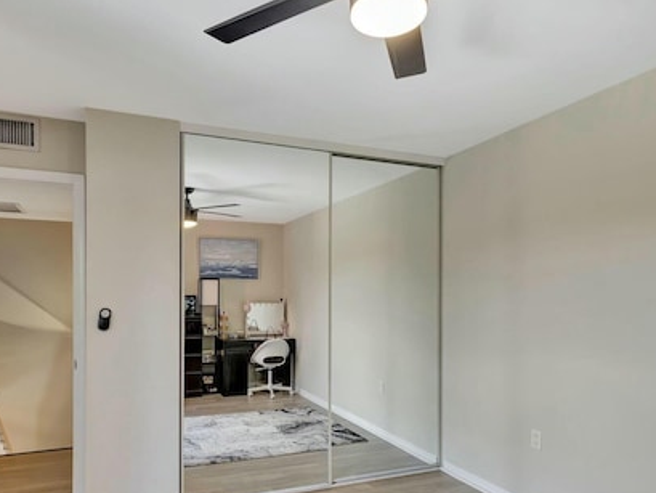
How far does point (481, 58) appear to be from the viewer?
7.91 feet

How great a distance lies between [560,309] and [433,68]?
1.58m

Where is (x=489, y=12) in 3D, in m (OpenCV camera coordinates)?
(0.64, -0.93, 2.05)

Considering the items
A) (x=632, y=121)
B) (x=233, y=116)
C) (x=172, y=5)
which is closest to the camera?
(x=172, y=5)

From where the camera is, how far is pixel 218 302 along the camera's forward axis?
3.64 meters

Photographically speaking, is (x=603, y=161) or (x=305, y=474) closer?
(x=603, y=161)

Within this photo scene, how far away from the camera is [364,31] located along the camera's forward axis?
149 cm

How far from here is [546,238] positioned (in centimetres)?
307

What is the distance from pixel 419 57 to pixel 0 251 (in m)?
4.91

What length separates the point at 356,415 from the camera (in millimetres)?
4175

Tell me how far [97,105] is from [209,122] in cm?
67

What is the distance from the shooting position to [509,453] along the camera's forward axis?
10.5 ft

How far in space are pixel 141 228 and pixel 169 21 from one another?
134 centimetres

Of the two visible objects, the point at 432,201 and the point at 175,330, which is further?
the point at 432,201

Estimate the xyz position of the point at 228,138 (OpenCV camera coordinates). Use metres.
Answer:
(-0.67, -0.72, 3.33)

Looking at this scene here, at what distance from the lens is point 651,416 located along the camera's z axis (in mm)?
2413

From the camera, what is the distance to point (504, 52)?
236 centimetres

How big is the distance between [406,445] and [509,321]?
1.45m

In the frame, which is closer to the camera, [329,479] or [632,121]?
[632,121]

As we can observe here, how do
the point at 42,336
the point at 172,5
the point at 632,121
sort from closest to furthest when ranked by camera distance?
the point at 172,5, the point at 632,121, the point at 42,336

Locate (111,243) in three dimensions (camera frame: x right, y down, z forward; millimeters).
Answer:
(-1312, -15, 2915)

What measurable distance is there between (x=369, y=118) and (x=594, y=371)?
6.51 feet

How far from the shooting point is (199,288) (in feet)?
11.4
